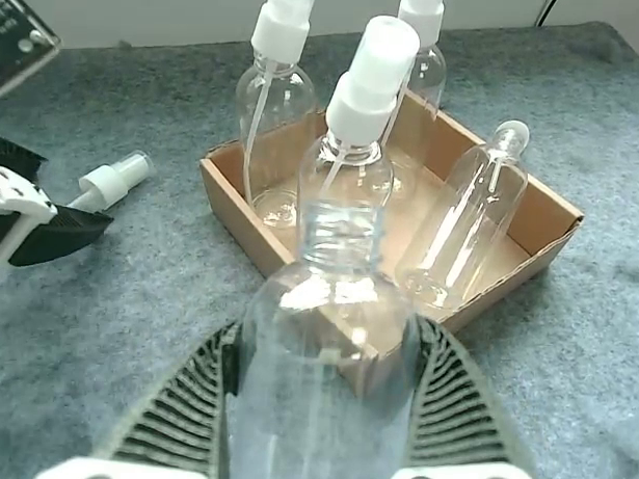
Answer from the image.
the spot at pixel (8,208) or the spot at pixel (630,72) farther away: The spot at pixel (630,72)
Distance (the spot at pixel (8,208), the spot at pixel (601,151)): 0.39 metres
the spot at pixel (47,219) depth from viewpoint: 0.21 metres
